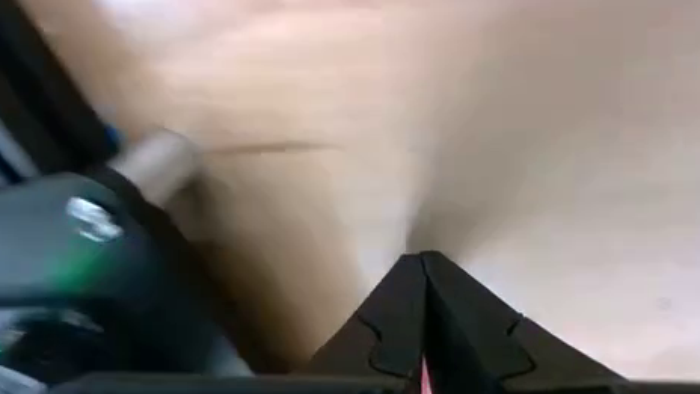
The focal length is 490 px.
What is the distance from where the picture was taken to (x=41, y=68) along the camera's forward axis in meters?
0.114

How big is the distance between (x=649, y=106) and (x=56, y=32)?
4.96 inches

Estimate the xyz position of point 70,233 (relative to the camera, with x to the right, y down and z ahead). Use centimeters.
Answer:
(-6.3, 0.8, 11.2)

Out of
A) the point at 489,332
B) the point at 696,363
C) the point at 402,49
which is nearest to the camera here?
the point at 489,332

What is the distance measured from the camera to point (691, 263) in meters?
0.095

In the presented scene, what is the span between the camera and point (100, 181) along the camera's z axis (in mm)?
103

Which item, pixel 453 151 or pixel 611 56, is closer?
pixel 611 56

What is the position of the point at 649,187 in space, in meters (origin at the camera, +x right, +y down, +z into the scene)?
(0.056, -0.002, 0.089)

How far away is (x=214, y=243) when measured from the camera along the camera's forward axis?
138 mm

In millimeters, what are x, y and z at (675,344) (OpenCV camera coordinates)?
(74, 34, 109)

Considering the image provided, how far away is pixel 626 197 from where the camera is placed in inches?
3.62

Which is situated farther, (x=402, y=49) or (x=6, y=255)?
(x=6, y=255)

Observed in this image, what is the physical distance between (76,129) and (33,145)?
10 mm

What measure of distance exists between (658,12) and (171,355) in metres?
0.124

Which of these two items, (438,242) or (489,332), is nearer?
(489,332)

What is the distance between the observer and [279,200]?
0.120 metres

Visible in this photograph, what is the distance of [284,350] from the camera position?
0.160 meters

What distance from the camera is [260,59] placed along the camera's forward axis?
3.99 inches

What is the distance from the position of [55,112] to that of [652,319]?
0.146m

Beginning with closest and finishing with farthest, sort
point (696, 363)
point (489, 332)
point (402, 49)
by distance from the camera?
point (489, 332) < point (402, 49) < point (696, 363)

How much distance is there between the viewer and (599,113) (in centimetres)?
8.4

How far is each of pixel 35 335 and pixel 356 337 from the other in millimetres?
99

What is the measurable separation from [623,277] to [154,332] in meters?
0.108
